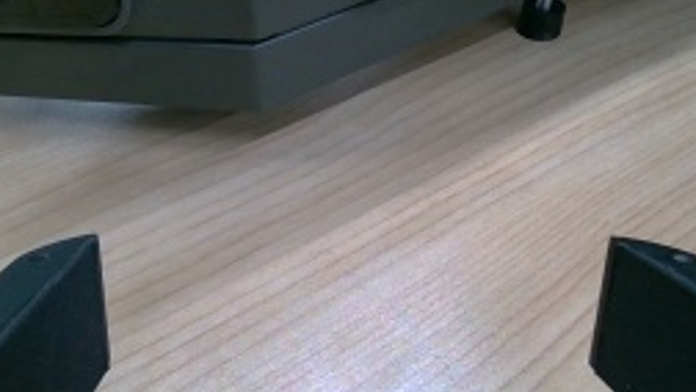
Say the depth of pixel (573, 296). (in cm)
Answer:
19.6
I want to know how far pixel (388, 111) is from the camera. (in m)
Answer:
0.263
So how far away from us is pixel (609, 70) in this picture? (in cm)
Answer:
29.1
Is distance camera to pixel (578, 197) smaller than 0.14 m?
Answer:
no
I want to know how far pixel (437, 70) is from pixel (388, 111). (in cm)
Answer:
4.1
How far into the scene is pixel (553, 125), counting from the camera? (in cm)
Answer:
26.0
